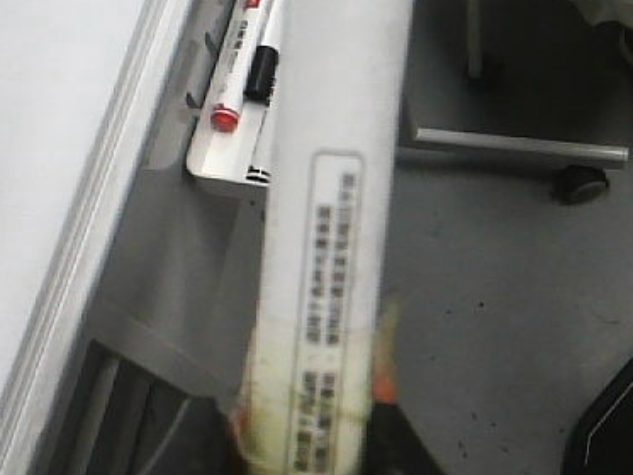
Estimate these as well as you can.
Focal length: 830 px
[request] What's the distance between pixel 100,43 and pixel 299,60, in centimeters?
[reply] 24.7 cm.
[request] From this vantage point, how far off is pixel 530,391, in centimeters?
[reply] 107.8 cm.
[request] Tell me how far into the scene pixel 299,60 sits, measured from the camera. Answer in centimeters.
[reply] 9.9 cm.
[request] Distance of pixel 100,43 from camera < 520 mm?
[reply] Yes.
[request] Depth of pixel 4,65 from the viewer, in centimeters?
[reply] 29.5 cm.
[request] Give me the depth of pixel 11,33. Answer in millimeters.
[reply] 298 mm.
